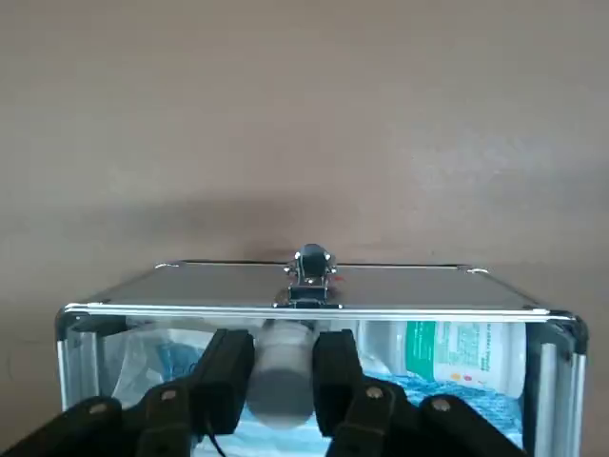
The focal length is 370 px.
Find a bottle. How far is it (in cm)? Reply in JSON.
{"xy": [472, 354], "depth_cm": 18.2}
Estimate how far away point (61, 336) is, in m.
0.178
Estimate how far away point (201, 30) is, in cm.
27.8
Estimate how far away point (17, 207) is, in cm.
30.2
